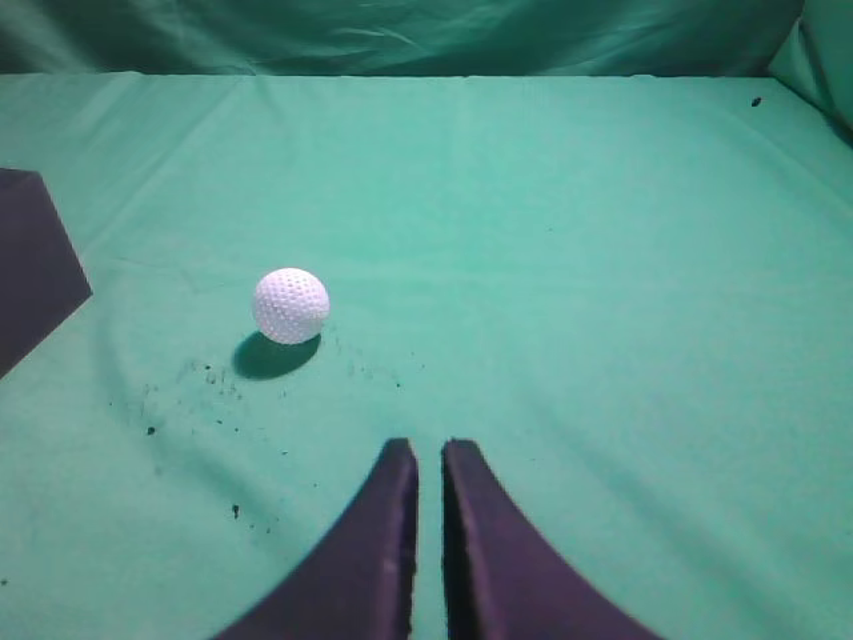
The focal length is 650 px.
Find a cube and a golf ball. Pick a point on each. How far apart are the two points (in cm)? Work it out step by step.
Cube: at (39, 274), depth ≈ 35.1 cm
Golf ball: at (291, 304), depth ≈ 32.4 cm
Difference in the image plane ≈ 14.0 cm
Depth difference = 35.1 - 32.4 = 2.7 cm
Straight-line distance = √(difference in the image plane² + depth difference²) = √(14.0² + 2.7²) = 14.3 cm
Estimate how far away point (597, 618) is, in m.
0.066
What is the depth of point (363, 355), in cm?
33.7
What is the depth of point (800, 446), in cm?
27.9
